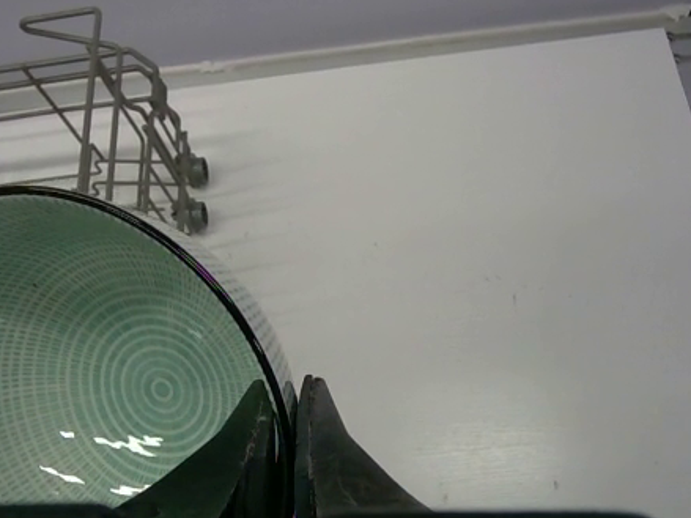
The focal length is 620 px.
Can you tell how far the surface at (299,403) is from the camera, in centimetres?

The surface at (299,403) sits about 12.0 centimetres away.

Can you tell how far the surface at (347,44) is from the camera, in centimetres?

The surface at (347,44) sits about 71.1 centimetres away.

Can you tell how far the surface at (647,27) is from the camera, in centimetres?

The surface at (647,27) sits about 68.9 centimetres away.

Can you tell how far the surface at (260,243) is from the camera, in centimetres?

The surface at (260,243) sits about 61.6 centimetres away.

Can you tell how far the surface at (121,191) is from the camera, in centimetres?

The surface at (121,191) sits about 63.9 centimetres away.

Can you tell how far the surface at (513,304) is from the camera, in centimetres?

The surface at (513,304) sits about 57.1 centimetres away.

